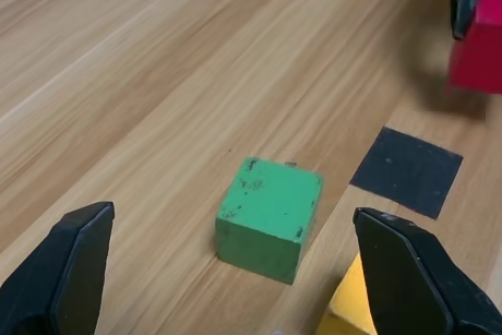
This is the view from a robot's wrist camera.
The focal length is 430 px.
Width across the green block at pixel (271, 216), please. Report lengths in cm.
4.1cm
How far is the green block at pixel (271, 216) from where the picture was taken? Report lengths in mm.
191mm
